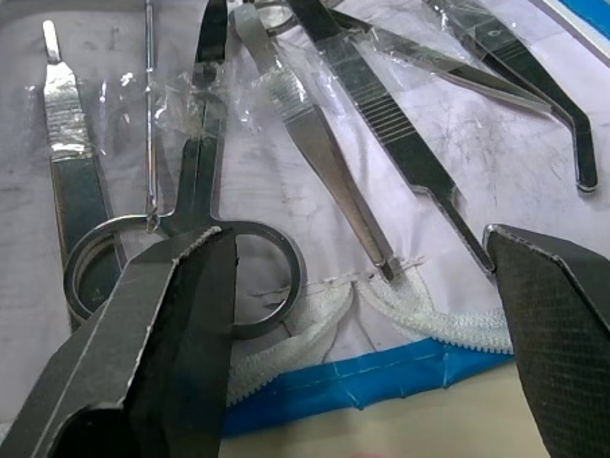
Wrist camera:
Q: is the blue surgical instrument pack @ column 317, row 389 further away than 7.5 centimeters from cam
A: yes
Q: What's the depth of the spot at column 187, row 245 in this frame? No need to be exact.
A: 8 centimeters
Q: Compute the depth of the spot at column 572, row 453 in camera coordinates. No need to be exact.
A: 7 centimeters
Q: closest to cam between the spot at column 23, row 248 and the spot at column 164, row 279?
A: the spot at column 164, row 279
Q: Is the camera more than 4 centimeters away from the spot at column 544, row 267?
A: yes
Q: Is the spot at column 405, row 49 at less than 7.4 centimeters from the camera?
A: no
Q: Camera distance of the spot at column 264, row 376? No need to be exact.
A: 9 centimeters
